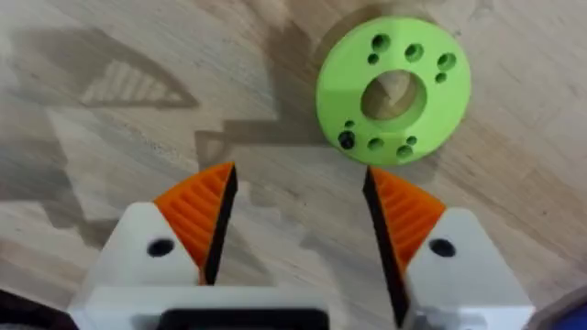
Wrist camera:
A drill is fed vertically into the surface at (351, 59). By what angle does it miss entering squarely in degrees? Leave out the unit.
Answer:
5
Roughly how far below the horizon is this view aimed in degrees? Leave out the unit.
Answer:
60
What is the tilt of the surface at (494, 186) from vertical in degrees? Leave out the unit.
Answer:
90
